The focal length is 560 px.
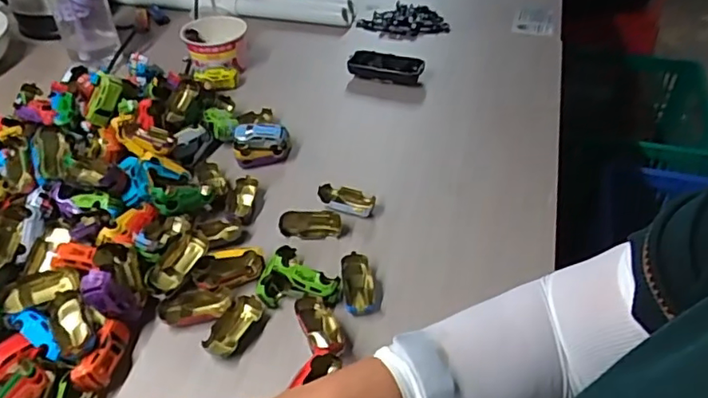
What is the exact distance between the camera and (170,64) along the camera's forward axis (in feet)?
3.06

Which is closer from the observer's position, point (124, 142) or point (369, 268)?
point (369, 268)

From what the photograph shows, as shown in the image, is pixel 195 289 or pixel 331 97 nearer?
pixel 195 289

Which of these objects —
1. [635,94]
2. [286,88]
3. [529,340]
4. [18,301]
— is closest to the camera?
[529,340]

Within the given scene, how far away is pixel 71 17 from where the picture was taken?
81.9cm

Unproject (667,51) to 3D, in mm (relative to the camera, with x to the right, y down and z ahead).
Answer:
(913, -430, 1651)

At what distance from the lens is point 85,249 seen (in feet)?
1.71

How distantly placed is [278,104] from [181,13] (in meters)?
0.40

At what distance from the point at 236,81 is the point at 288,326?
433 millimetres

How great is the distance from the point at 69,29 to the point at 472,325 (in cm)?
78.6

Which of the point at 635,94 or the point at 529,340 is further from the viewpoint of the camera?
the point at 635,94

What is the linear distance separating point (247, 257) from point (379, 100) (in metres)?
0.33

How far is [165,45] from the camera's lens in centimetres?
93.0

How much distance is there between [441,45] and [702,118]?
96.1cm

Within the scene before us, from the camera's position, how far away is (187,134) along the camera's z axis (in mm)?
674

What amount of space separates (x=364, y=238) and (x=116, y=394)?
270 millimetres

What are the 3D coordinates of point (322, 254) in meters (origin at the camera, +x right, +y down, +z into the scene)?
(-0.032, 0.058, 0.580)

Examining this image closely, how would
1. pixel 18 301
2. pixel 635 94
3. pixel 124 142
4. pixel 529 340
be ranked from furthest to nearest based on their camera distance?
pixel 635 94, pixel 124 142, pixel 18 301, pixel 529 340

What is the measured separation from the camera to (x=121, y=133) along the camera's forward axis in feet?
2.13

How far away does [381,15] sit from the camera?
3.016ft

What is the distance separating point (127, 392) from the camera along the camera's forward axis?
0.46m

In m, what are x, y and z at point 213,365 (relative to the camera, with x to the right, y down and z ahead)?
(-0.120, 0.143, 0.480)

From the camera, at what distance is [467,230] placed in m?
0.65
